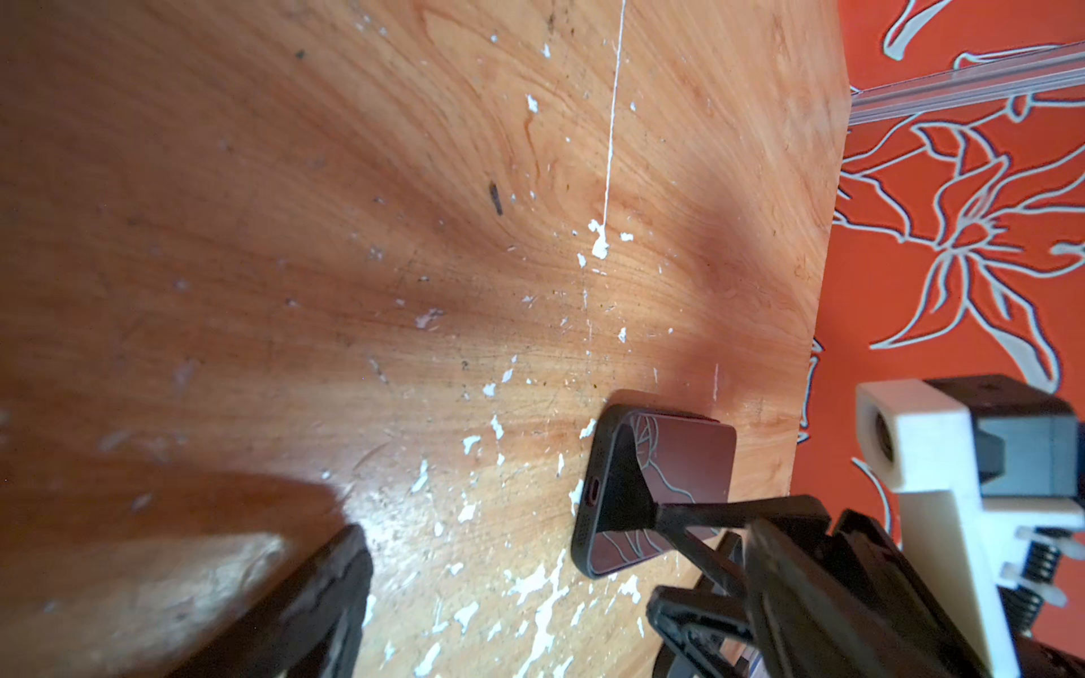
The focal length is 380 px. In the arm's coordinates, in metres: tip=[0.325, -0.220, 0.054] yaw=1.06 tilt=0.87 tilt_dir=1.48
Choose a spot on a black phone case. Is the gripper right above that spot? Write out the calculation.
Black phone case: at (593, 505)
Where the gripper would land: (452, 483)
Gap right in the picture ≈ 0.067 m
Gap up in the picture ≈ -0.036 m
Picture right, in the arm's axes = (cos(yaw), sin(yaw)) = (cos(1.06), sin(1.06)) = (0.489, 0.872)
Picture up, in the arm's axes = (-sin(yaw), cos(yaw)) = (-0.872, 0.489)
Move = gap right × picture right + gap up × picture up = 0.067 × (0.489, 0.872) + (-0.036) × (-0.872, 0.489) = (0.064, 0.041) m
Target = tip + move = (0.325, -0.220) + (0.064, 0.041) = (0.389, -0.179) m
Length of the move = √(0.064² + 0.041²) = 0.076 m
Lined up (within 0.02 m)? 0.076 ≥ 0.02, so no
